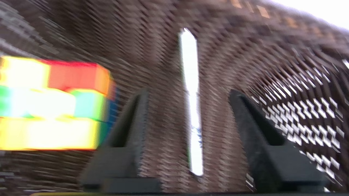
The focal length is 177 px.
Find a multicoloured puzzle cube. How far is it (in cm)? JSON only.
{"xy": [52, 104], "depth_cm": 11.1}
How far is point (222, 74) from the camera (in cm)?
18.6
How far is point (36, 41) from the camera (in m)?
0.156
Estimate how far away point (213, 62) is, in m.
0.171
